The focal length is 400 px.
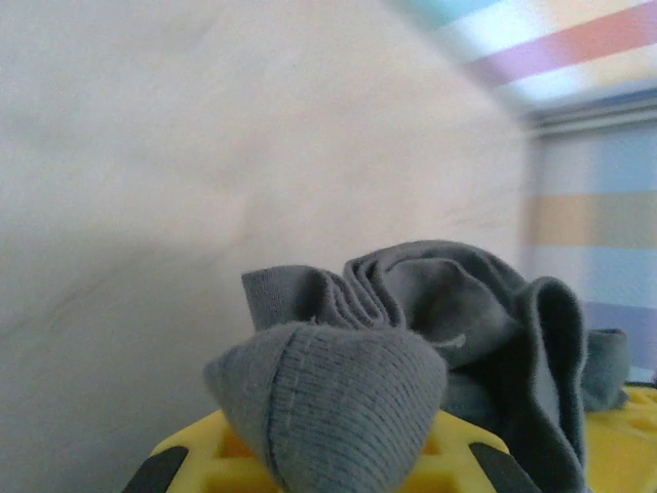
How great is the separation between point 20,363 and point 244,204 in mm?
152

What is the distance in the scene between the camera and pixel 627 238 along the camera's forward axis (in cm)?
60.4

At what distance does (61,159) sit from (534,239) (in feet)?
2.312

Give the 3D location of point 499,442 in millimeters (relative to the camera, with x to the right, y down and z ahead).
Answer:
(27, 30, 62)

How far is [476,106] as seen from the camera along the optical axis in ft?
1.703

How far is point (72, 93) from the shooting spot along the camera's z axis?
20.3 cm

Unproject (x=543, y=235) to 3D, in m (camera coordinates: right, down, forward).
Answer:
(0.379, -0.021, 0.687)

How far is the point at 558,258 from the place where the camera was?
66.6cm

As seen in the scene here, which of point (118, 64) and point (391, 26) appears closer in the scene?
point (118, 64)

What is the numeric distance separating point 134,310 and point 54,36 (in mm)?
146

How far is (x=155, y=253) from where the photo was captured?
0.775 ft

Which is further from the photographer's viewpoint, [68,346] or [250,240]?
[250,240]

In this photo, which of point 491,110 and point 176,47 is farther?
point 491,110

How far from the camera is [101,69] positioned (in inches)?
8.35

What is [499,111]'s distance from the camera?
56.9 centimetres

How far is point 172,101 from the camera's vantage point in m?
0.240

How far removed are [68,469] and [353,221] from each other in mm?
260
